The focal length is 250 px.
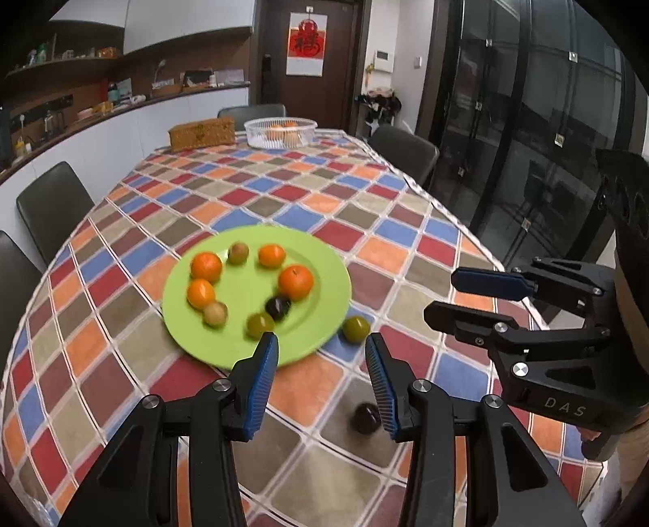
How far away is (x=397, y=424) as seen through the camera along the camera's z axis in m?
0.07

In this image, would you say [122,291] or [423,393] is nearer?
[423,393]

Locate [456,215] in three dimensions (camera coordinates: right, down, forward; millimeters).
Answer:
(966, -429, 1562)

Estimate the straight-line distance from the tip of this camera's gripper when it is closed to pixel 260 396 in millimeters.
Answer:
52

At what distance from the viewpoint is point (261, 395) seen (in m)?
0.09

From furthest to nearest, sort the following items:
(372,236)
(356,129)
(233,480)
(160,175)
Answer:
(356,129) → (160,175) → (372,236) → (233,480)

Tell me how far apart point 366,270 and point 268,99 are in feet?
7.41

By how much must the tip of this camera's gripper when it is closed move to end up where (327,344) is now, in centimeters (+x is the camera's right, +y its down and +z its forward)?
(0.6, 3.5, 11.3)

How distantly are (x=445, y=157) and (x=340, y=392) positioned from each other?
1.91 metres

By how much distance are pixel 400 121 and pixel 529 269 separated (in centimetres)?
217.4

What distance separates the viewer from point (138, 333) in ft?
0.73

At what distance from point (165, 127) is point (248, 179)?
159.9 centimetres

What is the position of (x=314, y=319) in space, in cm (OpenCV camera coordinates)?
(-0.7, 4.4, 25.0)

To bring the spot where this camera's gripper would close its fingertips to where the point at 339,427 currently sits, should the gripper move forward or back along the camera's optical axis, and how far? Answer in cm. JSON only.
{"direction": "forward", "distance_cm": 5.3}

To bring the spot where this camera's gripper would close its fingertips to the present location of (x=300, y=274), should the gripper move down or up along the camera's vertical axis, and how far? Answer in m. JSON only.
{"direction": "up", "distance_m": 0.036}

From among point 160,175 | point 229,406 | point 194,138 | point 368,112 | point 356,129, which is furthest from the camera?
point 356,129

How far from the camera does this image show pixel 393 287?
313 mm

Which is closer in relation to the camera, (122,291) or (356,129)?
(122,291)

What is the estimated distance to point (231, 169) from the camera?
585mm

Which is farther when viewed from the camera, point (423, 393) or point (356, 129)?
point (356, 129)

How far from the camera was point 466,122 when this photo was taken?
1243 millimetres

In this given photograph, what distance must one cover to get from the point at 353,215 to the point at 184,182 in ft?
1.39

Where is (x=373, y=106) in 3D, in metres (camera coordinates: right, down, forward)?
(0.420, -1.381, 1.662)

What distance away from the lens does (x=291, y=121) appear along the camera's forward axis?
84.8cm

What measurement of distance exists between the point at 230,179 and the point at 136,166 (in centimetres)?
51.1

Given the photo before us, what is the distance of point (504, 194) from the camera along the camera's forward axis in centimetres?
106.1

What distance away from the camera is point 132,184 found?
1.747 ft
